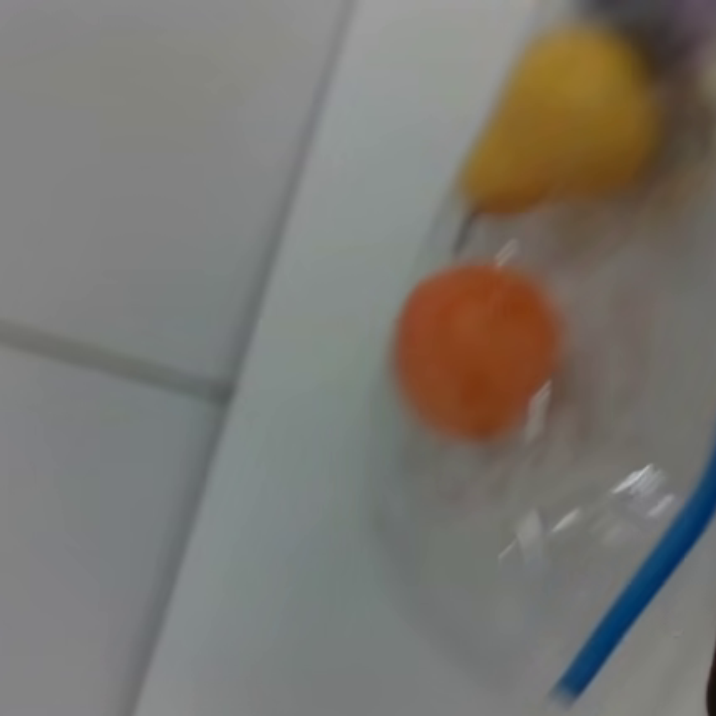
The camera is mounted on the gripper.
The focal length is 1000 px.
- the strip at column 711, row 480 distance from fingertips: 31.9 cm
